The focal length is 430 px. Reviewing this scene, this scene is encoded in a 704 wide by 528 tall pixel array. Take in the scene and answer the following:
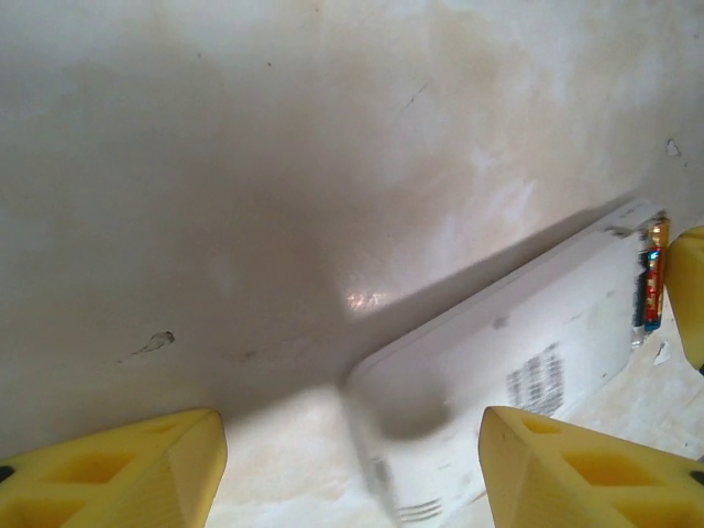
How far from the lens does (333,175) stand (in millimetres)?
90

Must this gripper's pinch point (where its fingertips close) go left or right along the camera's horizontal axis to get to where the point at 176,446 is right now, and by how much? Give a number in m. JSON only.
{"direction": "left", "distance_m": 0.030}

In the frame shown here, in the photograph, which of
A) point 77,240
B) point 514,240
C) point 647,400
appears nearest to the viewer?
point 77,240

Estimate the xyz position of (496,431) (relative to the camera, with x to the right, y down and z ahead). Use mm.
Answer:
(30, 33, 85)

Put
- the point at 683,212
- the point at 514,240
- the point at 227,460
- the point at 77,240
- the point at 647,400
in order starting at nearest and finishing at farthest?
the point at 77,240 < the point at 227,460 < the point at 514,240 < the point at 683,212 < the point at 647,400

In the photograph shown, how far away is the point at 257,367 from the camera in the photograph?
9.3 centimetres

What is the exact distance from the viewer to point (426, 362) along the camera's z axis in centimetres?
10.0

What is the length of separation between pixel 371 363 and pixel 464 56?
0.075 m

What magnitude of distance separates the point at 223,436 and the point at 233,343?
0.024m

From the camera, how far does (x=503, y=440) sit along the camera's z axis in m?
0.082

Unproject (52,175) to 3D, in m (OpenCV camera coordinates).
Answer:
(-0.045, -0.014, 0.066)

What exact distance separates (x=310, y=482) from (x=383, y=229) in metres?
0.067

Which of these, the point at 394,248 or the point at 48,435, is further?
the point at 394,248

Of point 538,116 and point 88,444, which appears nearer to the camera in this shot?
point 88,444

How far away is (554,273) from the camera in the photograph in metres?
0.119

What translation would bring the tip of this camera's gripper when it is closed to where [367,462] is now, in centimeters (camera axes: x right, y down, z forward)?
(0.5, 1.7, 2.0)

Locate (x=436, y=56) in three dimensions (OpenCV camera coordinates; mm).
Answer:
(20, -47, 95)

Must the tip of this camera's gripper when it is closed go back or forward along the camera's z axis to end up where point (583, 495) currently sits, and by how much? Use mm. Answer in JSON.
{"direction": "back", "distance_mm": 35}

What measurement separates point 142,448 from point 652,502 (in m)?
0.076

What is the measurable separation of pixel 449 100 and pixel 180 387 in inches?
3.38

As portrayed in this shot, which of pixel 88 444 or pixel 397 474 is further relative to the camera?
pixel 397 474

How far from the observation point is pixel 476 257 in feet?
0.388

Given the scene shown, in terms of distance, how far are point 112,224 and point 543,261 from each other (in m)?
0.110

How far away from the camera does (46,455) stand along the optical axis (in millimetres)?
68

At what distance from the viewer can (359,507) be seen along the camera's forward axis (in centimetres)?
12.2

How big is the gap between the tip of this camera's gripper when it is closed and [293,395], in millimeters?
15

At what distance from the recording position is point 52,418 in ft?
0.247
